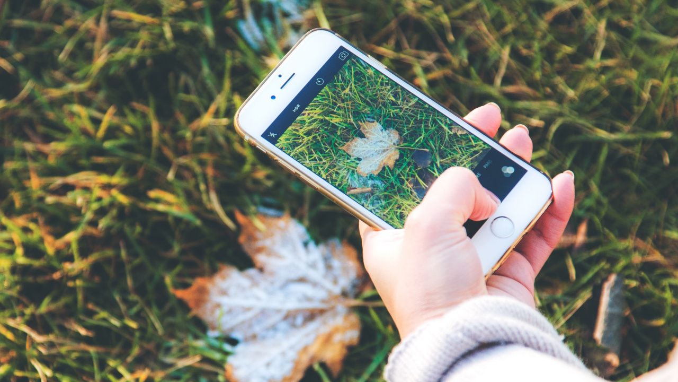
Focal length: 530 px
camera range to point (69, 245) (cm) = 28.0
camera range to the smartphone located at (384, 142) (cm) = 23.8
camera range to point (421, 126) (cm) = 24.1
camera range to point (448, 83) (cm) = 29.6
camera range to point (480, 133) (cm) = 24.1
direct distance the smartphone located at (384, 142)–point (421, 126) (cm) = 2.0
